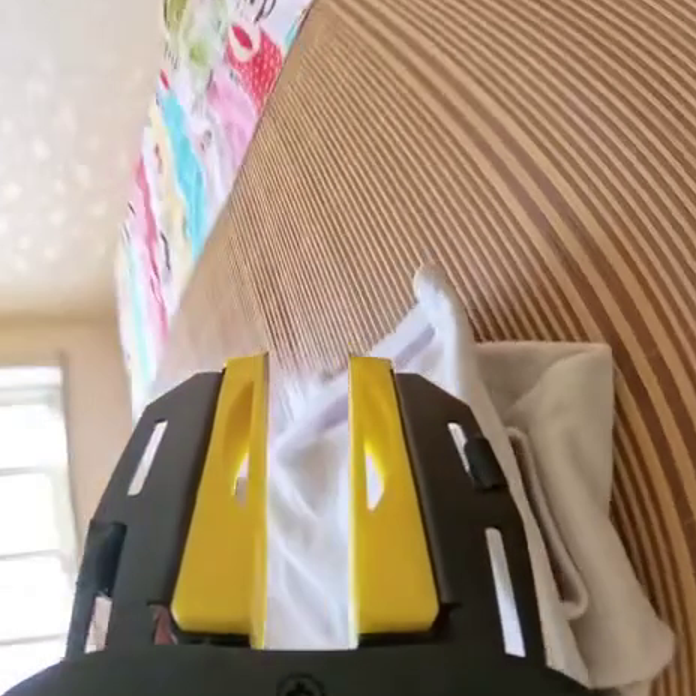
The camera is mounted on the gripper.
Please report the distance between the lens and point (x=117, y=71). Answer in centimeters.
about 99.8 centimeters
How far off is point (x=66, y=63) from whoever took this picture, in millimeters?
about 908 millimeters
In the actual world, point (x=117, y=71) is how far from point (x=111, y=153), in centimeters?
about 32.3 centimeters
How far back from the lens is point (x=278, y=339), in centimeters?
about 42.6 centimeters
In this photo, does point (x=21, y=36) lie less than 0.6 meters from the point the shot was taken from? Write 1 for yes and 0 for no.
0
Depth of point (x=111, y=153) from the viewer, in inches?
about 49.0 inches
